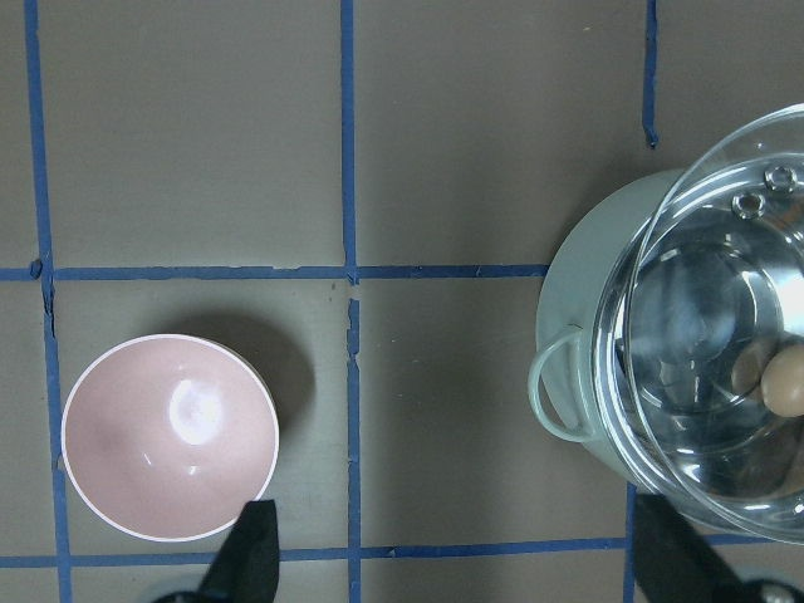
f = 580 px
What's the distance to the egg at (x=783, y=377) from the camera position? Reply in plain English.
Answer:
It's about 43.4 cm away.
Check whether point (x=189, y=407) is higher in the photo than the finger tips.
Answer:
Yes.
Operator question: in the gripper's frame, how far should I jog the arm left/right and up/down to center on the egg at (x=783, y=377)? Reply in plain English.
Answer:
Move 26.7 cm right and 2.8 cm down.
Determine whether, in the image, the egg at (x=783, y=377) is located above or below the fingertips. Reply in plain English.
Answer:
The egg at (x=783, y=377) appears above the fingertips in the image.
